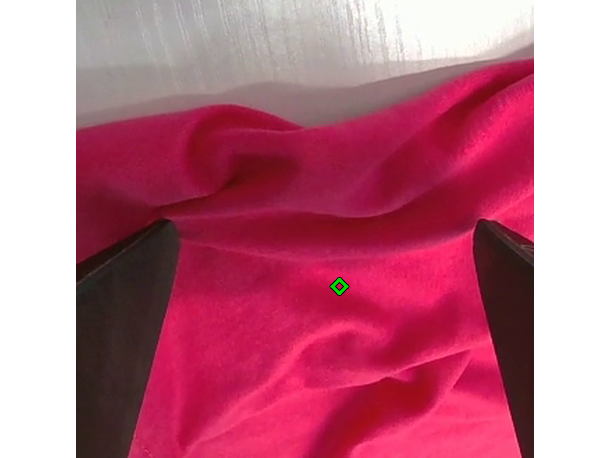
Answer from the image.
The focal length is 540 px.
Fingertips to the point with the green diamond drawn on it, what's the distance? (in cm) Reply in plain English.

About 2.7cm straight-line.

